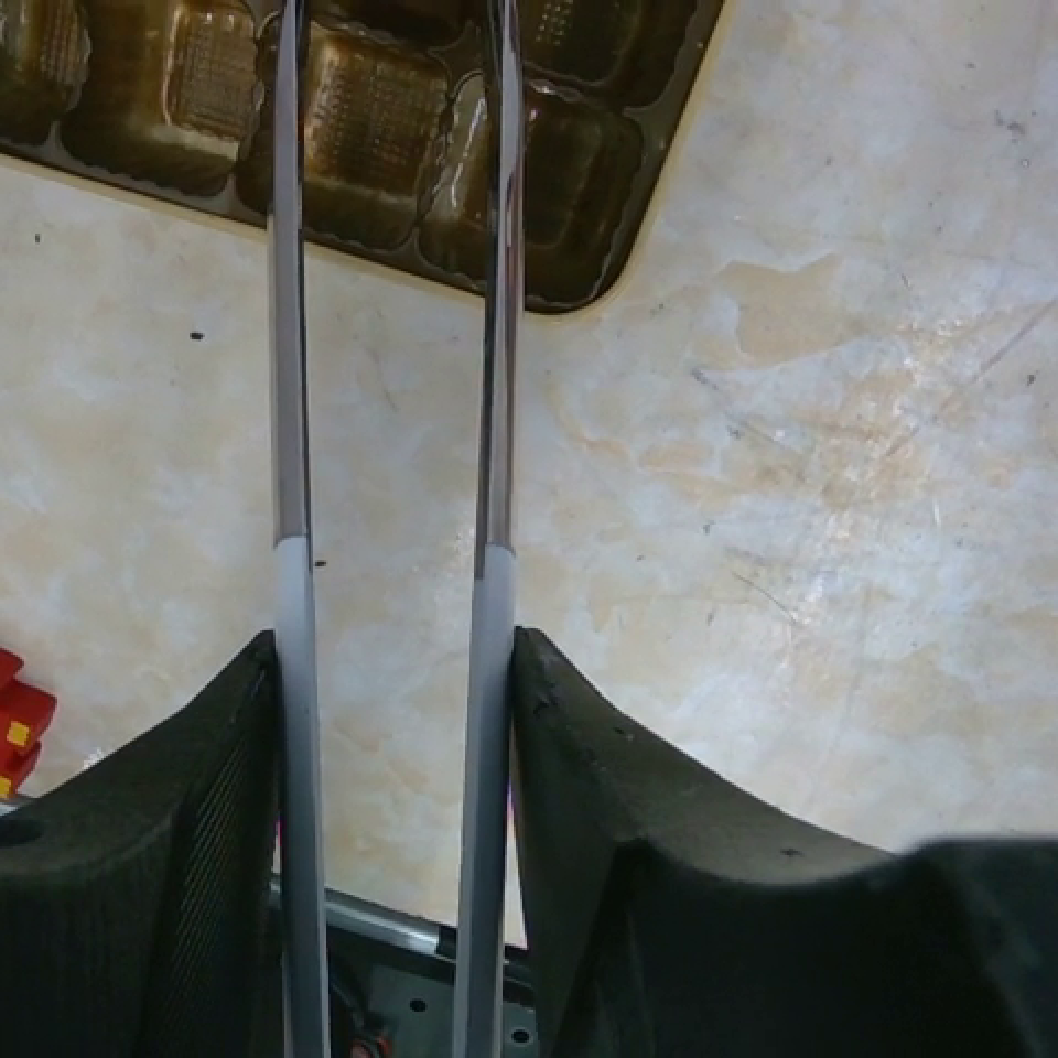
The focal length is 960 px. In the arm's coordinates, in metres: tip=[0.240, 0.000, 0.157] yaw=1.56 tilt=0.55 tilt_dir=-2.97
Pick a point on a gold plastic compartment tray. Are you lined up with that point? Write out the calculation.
Gold plastic compartment tray: at (106, 89)
Where the gripper would land: (451, 440)
Gap right in the picture ≈ -0.083 m
Gap up in the picture ≈ 0.093 m
Picture right, in the arm's axes = (cos(yaw), sin(yaw)) = (cos(1.56), sin(1.56)) = (0.011, 1.000)
Picture up, in the arm's axes = (-sin(yaw), cos(yaw)) = (-1.000, 0.011)
Move = gap right * picture right + gap up * picture up = -0.083 * (0.011, 1.000) + 0.093 * (-1.000, 0.011) = (-0.094, -0.082) m
New position = tip + move = (0.240, 0.000) + (-0.094, -0.082) = (0.146, -0.082) m
Distance to move = sqrt((-0.094)^2 + (-0.082)^2) = 0.125 m
Lined up (within 0.02 m)? 0.125 >= 0.02, so no
